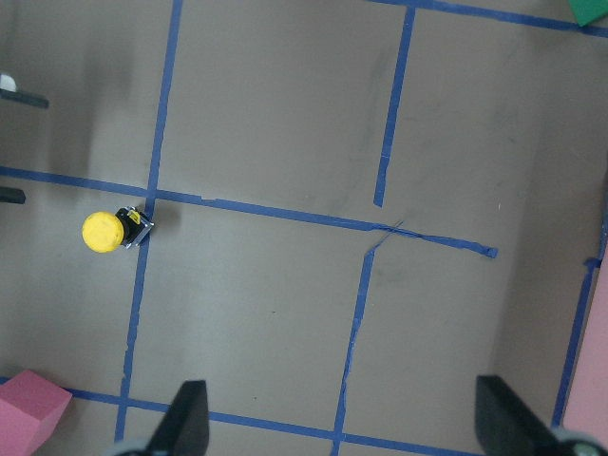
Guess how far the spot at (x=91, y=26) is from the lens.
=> Approximately 0.466 m
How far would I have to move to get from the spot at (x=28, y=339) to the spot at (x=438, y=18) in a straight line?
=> Approximately 0.575 m
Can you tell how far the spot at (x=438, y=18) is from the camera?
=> Approximately 0.460 m
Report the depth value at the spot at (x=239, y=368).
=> Approximately 0.496 m
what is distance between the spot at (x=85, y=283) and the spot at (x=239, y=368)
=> Approximately 0.198 m
